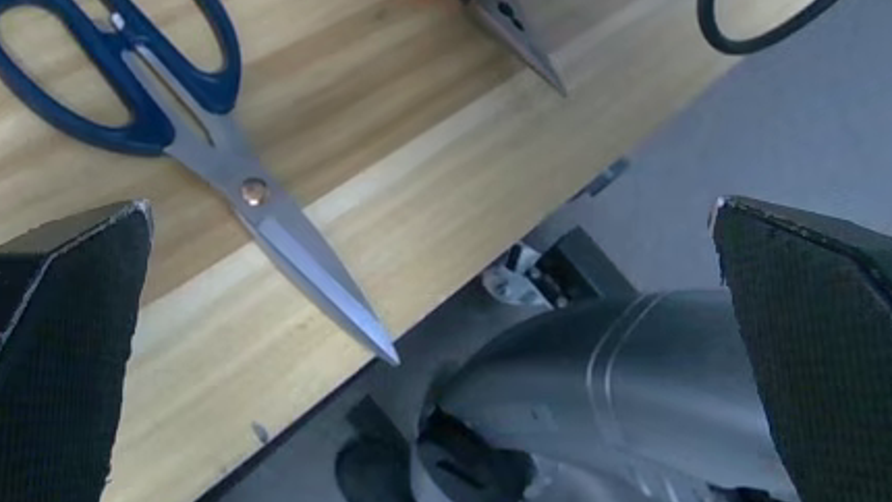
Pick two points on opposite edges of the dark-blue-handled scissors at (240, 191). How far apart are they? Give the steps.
Actual size ≈ 15.2 cm
Edges: (99, 24), (382, 358)
Size in the image = √((382 - 99)² + (358 - 24)²) = 438 px
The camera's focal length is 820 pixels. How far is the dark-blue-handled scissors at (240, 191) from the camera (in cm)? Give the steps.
Distance from the camera = focal length · actual size / size in the image = 820 · 15.2 / 438 = 28.5 cm
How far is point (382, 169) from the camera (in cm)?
31.0
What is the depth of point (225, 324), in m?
0.258
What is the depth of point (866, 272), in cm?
7.5
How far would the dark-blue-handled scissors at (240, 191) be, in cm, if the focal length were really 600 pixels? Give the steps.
Distance from the camera = focal length · actual size / size in the image = 600 · 15.2 / 438 = 20.8 cm
